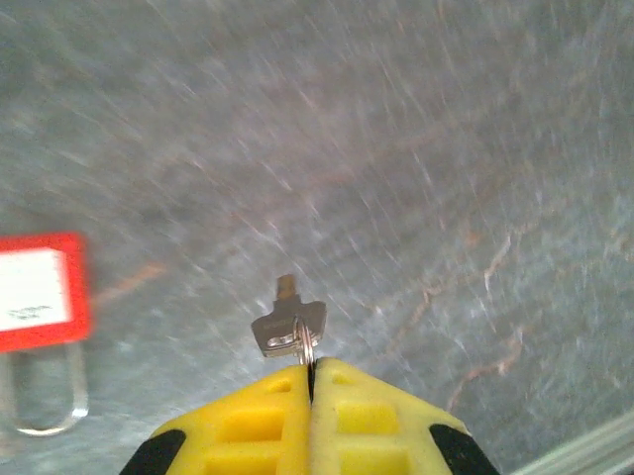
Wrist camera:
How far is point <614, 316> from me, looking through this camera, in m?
0.298

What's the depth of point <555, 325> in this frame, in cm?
27.7

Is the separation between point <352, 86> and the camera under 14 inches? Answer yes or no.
Yes.

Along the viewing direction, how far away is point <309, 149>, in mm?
211

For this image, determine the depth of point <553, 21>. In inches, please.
10.5

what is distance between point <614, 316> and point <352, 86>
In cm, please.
26.8

